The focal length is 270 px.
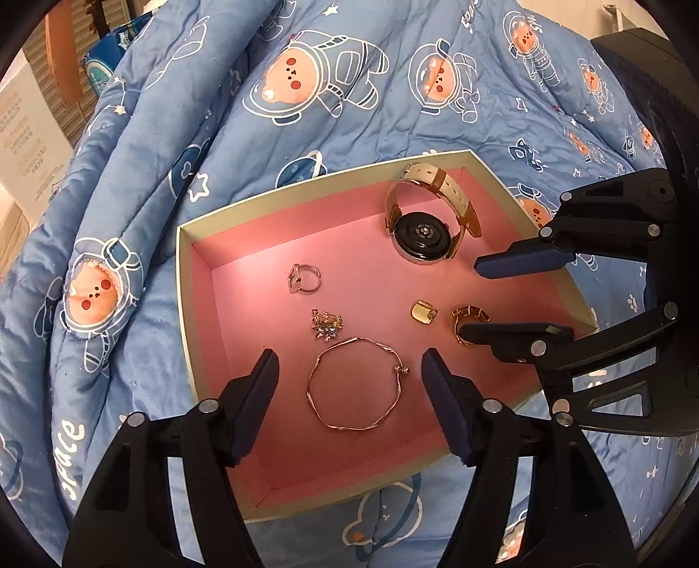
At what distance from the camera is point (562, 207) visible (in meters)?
0.106

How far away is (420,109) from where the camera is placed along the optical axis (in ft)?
0.680

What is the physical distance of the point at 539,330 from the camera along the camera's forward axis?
9.0 centimetres

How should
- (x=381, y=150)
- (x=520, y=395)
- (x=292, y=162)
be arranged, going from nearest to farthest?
(x=520, y=395)
(x=292, y=162)
(x=381, y=150)

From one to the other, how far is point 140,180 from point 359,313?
162 mm

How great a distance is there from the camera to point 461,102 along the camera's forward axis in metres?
0.214

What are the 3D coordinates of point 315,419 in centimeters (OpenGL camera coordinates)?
(-1.8, -7.3, -12.9)

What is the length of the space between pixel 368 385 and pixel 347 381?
0.46 inches

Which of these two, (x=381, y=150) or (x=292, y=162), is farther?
(x=381, y=150)

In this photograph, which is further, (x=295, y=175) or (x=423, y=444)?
(x=295, y=175)

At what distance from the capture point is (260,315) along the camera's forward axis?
15.5cm

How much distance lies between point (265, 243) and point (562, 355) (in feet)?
0.569

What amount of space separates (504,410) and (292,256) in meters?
0.148

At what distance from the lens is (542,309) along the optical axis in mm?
144

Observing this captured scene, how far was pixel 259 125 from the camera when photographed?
0.156 meters

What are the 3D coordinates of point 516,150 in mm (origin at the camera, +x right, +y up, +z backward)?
(194, 152, -240)

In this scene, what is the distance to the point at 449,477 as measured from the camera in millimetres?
111
